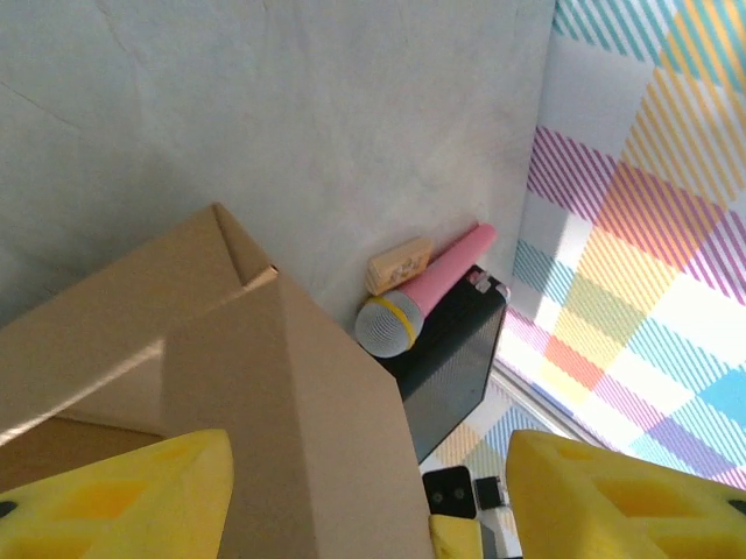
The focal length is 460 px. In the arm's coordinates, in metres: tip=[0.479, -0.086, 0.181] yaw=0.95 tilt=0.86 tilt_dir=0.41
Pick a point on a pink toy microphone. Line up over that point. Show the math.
Pink toy microphone: at (389, 320)
Going straight down, the gripper lands at: (64, 150)
Error right in the image ~ 0.139 m
Error up in the image ~ -0.199 m
Image right, in the arm's axes = (cos(yaw), sin(yaw)) = (cos(0.95), sin(0.95)) = (0.582, 0.813)
Image up, in the arm's axes = (-sin(yaw), cos(yaw)) = (-0.813, 0.582)
Move = error right * image right + error up * image up = 0.139 * (0.582, 0.813) + (-0.199) * (-0.813, 0.582) = (0.243, -0.003) m
New position = tip + move = (0.479, -0.086) + (0.243, -0.003) = (0.722, -0.089) m
Distance to move = sqrt(0.243**2 + (-0.003)**2) = 0.243 m
Lined up already (within 0.02 m)? 0.243 >= 0.02, so no
